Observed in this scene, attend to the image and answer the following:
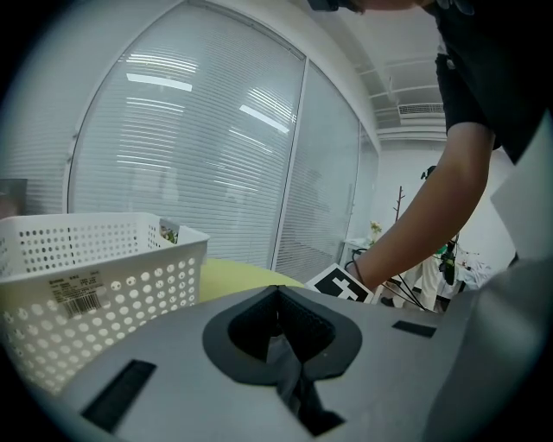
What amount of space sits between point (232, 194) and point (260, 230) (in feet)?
0.862

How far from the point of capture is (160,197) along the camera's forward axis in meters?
0.433

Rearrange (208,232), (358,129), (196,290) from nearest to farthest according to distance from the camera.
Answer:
(196,290), (208,232), (358,129)

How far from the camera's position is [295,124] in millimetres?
753

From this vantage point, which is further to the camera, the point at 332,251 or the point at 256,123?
the point at 332,251

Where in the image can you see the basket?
(96, 286)

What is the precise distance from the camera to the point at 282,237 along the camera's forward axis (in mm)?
867

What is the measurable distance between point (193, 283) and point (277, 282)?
0.346m

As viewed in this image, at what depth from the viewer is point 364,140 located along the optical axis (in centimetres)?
142.7

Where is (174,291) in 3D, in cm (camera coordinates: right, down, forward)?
(-12.2, 8.5, 12.3)

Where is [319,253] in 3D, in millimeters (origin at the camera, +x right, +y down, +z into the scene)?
(403, 300, 1156)

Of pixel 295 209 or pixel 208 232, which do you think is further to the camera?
pixel 295 209

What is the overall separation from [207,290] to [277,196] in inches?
24.41

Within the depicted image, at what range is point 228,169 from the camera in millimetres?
587

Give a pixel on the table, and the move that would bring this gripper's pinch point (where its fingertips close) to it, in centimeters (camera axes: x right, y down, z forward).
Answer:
[238, 277], offset (-13.8, 14.1, 30.9)

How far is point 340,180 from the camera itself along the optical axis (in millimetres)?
1174

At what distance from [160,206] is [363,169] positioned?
6.701 feet

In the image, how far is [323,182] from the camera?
1.017 m

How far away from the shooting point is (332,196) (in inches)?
44.06
